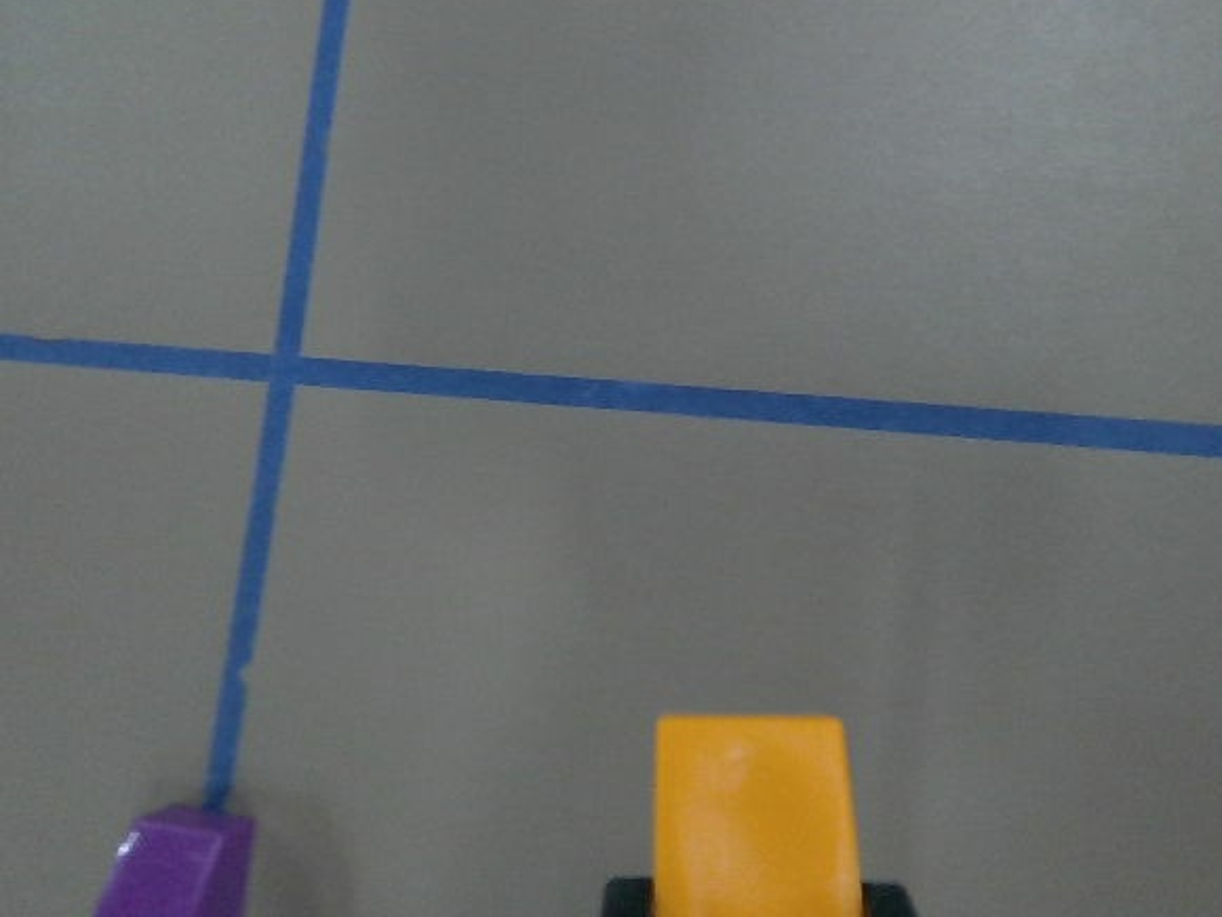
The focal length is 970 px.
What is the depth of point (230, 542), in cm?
32.9
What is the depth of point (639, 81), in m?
0.343
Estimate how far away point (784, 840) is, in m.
0.155
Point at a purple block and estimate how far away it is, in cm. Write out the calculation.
Location: (180, 865)
Opposite edges: (116, 861), (247, 861)
Apparent span = 247 - 116 = 131 px
Physical span ~ 4.0 cm
Distance from the camera = focal length * physical span / apparent span = 970 * 4.0 / 131 = 29.6 cm
